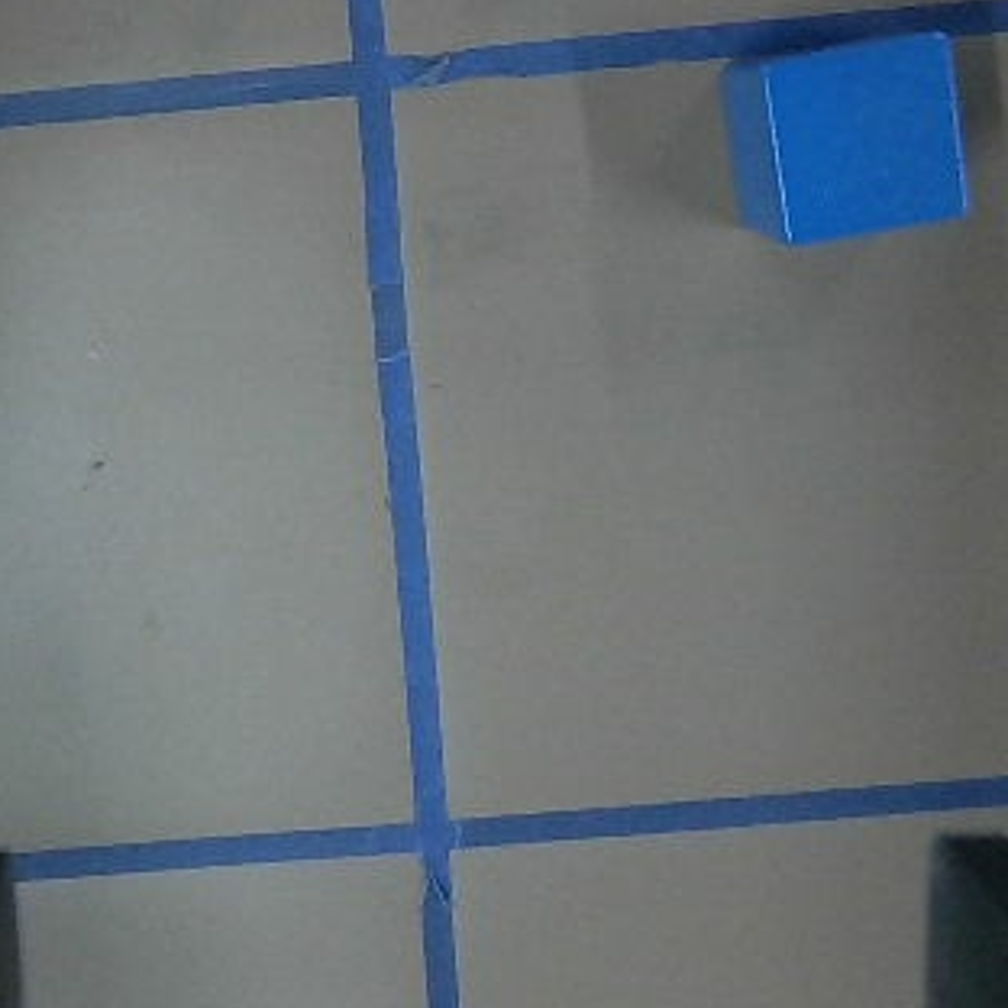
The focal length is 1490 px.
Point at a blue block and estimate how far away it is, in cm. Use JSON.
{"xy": [844, 134], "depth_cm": 39.1}
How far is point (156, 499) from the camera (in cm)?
46.1
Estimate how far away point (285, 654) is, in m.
0.468
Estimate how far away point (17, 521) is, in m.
0.462
